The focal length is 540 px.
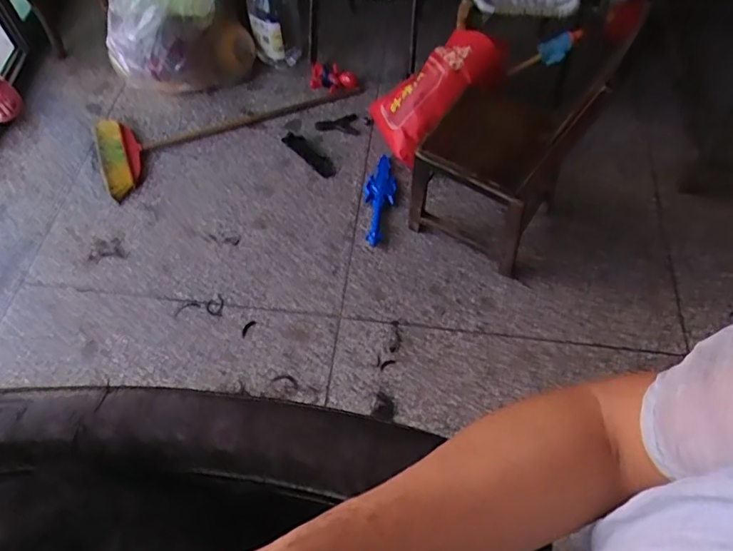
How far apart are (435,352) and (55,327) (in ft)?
3.277

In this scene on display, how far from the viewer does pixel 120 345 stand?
1.414 m

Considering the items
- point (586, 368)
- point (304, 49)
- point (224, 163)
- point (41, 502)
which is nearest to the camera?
point (41, 502)

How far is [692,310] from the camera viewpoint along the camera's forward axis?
4.789 ft

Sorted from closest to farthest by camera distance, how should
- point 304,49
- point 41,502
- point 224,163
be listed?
point 41,502 → point 224,163 → point 304,49

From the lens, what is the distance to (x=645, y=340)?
4.614ft

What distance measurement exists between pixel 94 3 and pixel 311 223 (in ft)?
3.851

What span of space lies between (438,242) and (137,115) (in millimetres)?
1121

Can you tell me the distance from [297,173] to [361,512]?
4.967 ft

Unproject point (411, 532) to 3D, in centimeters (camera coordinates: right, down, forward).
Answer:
(2.3, 13.1, 27.9)

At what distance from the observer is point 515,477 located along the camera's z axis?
29.1cm

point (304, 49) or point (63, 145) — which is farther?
point (304, 49)

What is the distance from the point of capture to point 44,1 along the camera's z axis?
1914 millimetres

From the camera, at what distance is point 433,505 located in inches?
11.25

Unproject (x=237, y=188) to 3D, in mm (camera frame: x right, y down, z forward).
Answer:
(-397, -270, 1682)

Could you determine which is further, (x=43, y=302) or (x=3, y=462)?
(x=43, y=302)

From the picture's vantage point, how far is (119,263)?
155.2 cm

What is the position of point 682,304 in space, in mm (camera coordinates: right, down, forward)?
(854, 78, 1471)

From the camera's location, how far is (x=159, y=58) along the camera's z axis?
171.2cm

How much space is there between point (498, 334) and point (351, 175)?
26.20 inches

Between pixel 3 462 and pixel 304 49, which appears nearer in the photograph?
pixel 3 462

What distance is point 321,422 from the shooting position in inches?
15.51

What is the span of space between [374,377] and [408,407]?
4.39 inches
